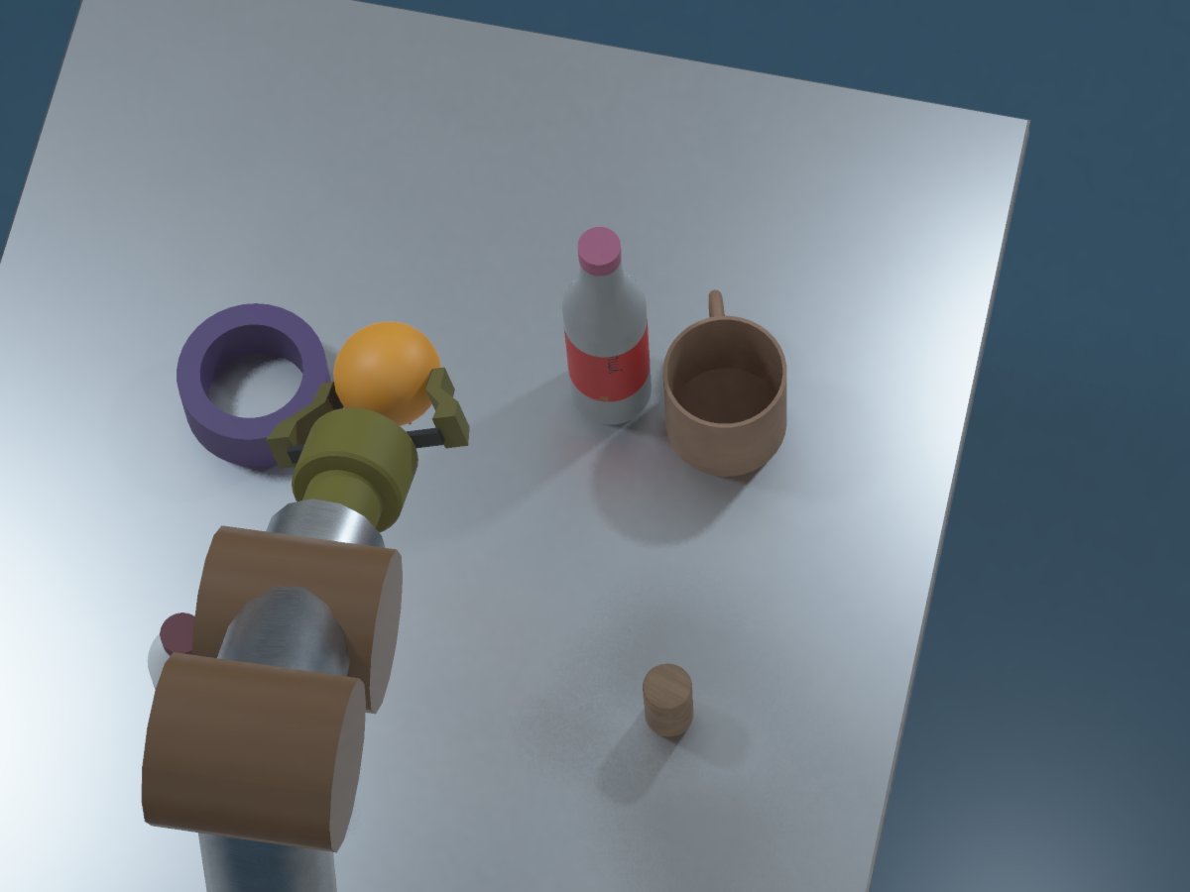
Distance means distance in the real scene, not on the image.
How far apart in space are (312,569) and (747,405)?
0.58 metres

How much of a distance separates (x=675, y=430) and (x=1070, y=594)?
0.91 metres

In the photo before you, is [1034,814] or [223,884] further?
[1034,814]

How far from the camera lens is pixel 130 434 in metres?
3.26

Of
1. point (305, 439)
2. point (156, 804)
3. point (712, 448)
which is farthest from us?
point (712, 448)

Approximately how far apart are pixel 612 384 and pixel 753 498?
137 mm

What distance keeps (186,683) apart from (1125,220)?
1769mm

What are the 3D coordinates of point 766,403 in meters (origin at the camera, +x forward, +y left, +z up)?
(3.245, -0.126, 0.031)

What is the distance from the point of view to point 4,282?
3.32 metres

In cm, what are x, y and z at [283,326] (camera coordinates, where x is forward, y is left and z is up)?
(323.8, 22.9, 8.8)

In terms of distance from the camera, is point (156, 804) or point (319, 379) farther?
point (319, 379)

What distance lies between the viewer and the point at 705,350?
322.5cm

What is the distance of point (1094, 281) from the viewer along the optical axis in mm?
4145

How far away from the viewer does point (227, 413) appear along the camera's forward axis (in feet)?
10.53

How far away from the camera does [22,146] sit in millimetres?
4251

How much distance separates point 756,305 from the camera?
3.28 metres

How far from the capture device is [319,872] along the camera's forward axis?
2.71m

